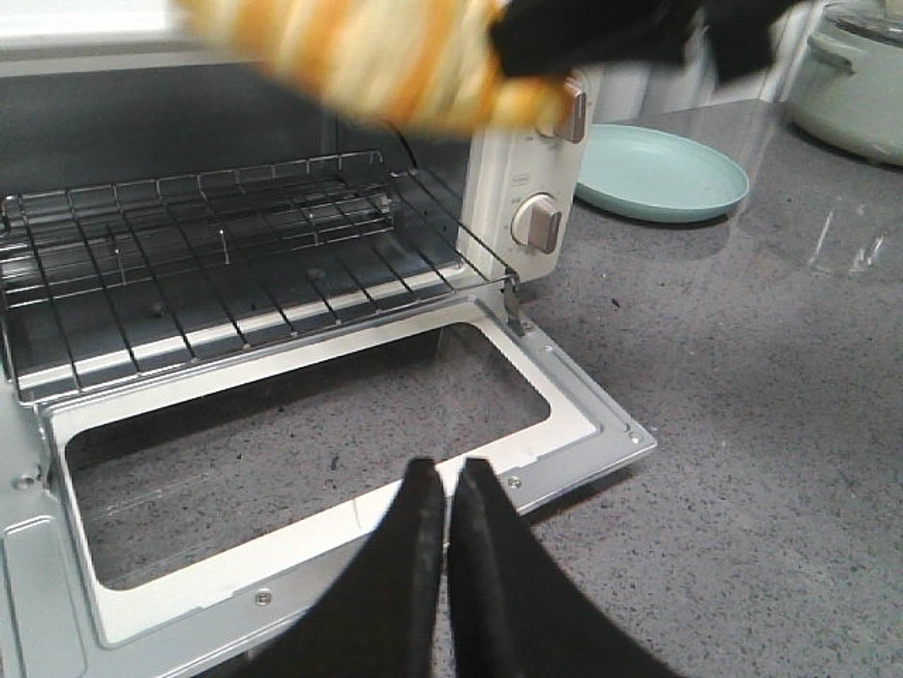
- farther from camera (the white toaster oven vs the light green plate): light green plate
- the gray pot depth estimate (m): 0.78
